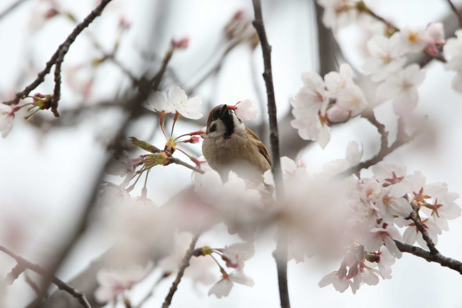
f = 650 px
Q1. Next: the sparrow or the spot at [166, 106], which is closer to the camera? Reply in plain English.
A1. The spot at [166, 106], I think.

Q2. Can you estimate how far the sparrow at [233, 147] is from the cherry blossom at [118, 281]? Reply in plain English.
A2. roughly 22.1cm

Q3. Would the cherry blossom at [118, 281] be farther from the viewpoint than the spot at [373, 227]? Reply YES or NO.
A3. YES

